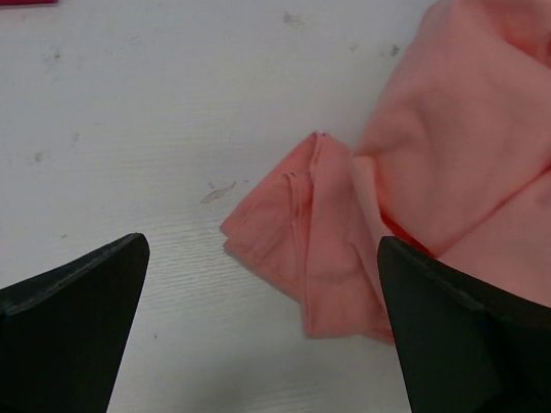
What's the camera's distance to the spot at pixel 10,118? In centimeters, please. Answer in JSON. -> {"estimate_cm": 29.1}
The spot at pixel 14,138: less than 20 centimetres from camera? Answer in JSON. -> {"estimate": false}
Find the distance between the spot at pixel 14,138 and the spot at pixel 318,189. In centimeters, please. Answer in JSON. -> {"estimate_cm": 22.5}
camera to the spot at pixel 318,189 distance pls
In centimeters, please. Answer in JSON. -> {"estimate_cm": 30.1}
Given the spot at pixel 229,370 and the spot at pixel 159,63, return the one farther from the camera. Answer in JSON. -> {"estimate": "spot at pixel 159,63"}
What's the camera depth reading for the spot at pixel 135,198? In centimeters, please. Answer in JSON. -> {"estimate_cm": 28.5}
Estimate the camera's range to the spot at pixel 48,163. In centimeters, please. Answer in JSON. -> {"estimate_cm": 28.5}
